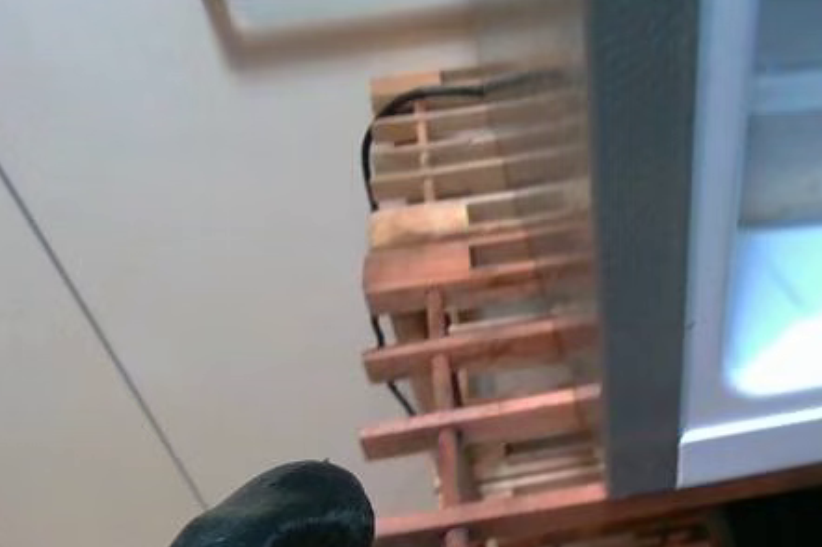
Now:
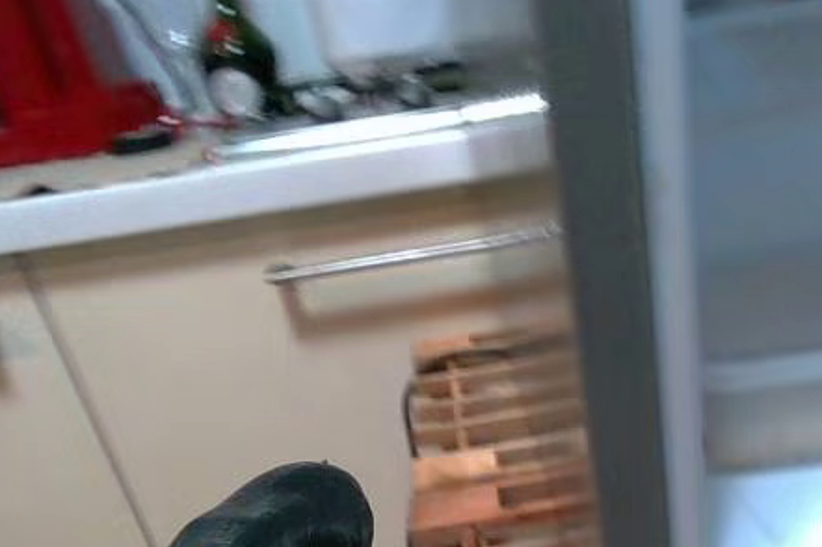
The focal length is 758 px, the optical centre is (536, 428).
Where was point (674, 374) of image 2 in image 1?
[714, 58]
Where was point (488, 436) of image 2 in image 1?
[458, 187]
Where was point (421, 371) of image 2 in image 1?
[381, 112]
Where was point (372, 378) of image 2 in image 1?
[325, 121]
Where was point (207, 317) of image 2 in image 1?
[118, 33]
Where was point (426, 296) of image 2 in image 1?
[386, 16]
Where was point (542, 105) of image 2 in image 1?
out of view
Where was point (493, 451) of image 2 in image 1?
[464, 204]
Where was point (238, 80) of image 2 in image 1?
out of view
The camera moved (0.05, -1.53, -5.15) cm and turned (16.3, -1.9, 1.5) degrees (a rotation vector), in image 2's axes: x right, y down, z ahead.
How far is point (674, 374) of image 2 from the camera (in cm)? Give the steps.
In image 1: (714, 58)
Lens distortion: small
With the camera's turn undone = (714, 58) rotated by (-16.3, 1.9, -1.5) degrees = (717, 292)
Disparity in y = 292 − 374 = -82 px
Pixels from centre = 292 − 428 = -136 px
Depth = (focal length × move down − pixels from centre × move ahead) ÷ disparity = (758 × (-1.53) − (-136) × (-5.15)) ÷ (-82) = (-1159.74 − 700.4) ÷ (-82) = -1860.14 ÷ (-82) = 22.7 cm
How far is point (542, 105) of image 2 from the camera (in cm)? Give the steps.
In image 1: out of view, so can't triangulate
Depth by eye ≈ 18.1 cm
